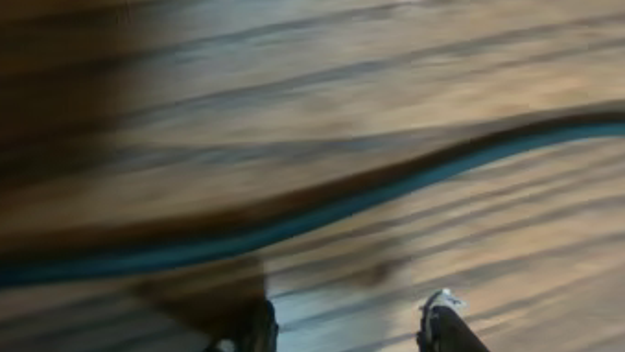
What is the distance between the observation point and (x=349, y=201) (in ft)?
0.316

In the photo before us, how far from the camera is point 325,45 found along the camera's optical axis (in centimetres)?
8.4

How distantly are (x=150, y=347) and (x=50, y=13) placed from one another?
5.0cm

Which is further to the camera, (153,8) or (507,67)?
(507,67)

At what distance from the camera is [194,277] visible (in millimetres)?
91

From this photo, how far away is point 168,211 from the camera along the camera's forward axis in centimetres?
8.5

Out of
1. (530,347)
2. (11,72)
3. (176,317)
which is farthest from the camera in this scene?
(530,347)

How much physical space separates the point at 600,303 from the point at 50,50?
124mm

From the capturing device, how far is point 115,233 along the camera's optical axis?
83 mm

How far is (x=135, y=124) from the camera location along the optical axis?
7.8 centimetres

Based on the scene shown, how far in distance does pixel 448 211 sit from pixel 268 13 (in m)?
0.049

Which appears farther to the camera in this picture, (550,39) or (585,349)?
(585,349)

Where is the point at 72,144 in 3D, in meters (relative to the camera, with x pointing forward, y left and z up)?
(0.076, 0.030, 0.004)

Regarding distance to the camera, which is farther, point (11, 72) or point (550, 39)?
point (550, 39)

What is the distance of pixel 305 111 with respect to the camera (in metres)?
0.087

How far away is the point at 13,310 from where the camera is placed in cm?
8.3

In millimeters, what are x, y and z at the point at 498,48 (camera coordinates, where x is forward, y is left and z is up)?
(96, -31, 21)

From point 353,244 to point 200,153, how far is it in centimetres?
3.1

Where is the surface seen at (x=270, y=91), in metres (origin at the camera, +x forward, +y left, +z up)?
(0.083, 0.006, 0.012)

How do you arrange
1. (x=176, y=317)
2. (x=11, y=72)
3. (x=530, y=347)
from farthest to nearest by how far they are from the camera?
(x=530, y=347) → (x=176, y=317) → (x=11, y=72)

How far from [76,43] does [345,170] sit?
42 millimetres

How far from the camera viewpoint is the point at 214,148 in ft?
0.275

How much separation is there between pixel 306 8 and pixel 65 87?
0.105 feet
